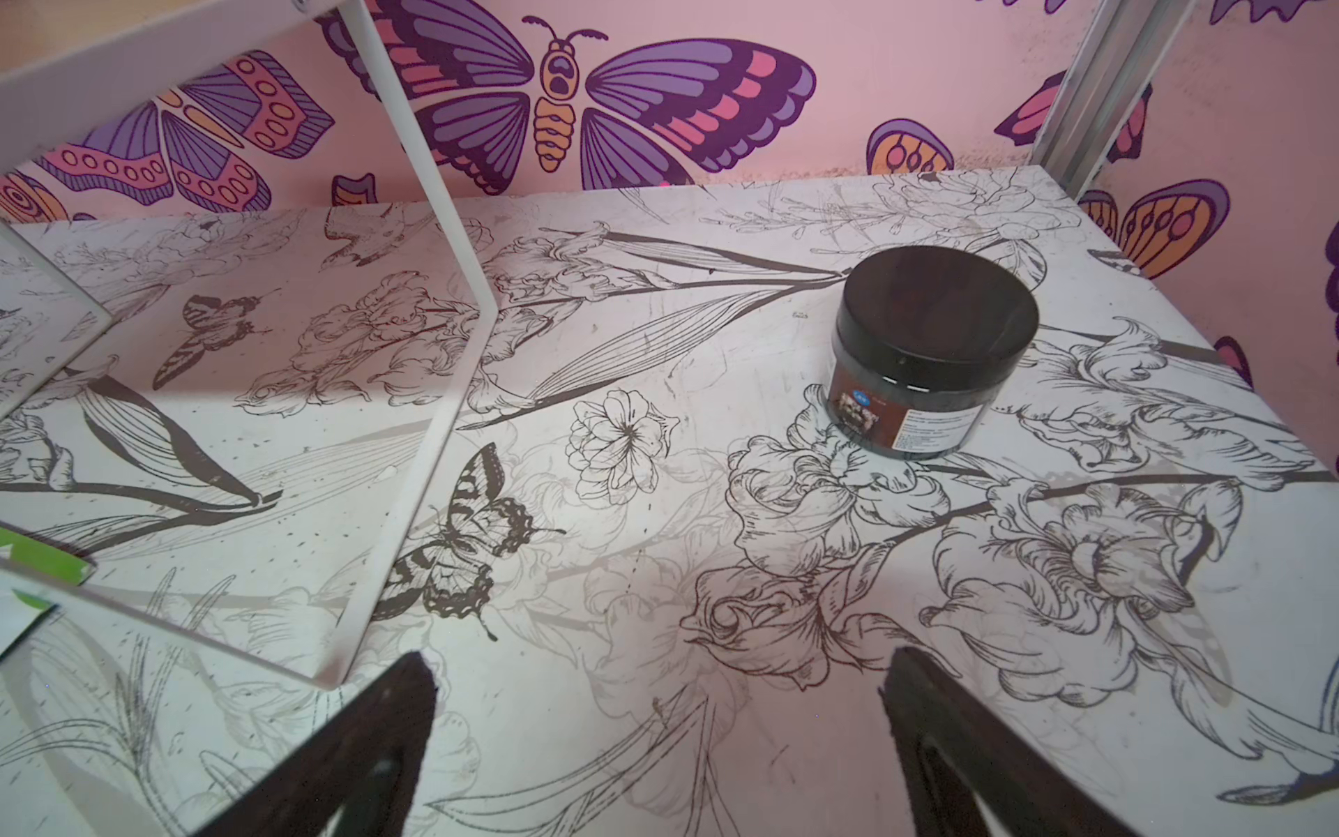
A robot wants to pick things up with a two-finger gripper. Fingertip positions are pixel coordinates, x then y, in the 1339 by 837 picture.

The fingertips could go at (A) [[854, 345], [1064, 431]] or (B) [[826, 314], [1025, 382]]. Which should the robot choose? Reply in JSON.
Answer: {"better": "B", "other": "finger_hits_object"}

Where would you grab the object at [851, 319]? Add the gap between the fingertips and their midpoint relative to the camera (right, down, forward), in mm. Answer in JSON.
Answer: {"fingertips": [[817, 322], [1026, 395]], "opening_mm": 90, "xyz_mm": [116, -24, 213]}

